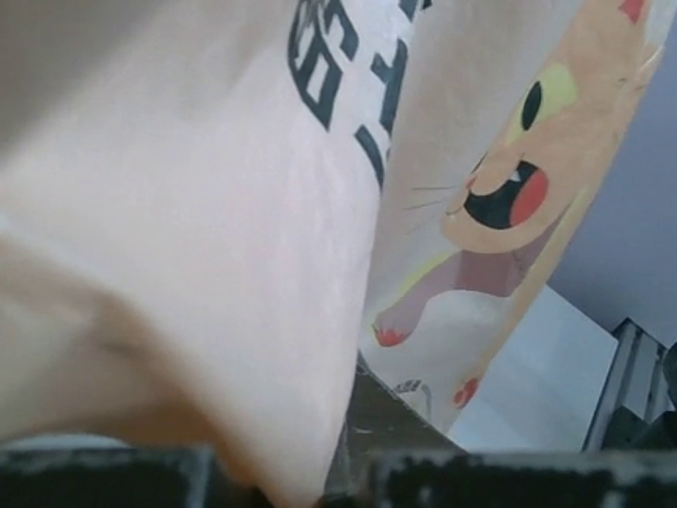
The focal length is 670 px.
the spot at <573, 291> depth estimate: 82.1 centimeters
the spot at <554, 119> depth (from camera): 17.1 centimeters
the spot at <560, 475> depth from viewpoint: 3.4 centimeters
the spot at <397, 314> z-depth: 17.3 centimeters
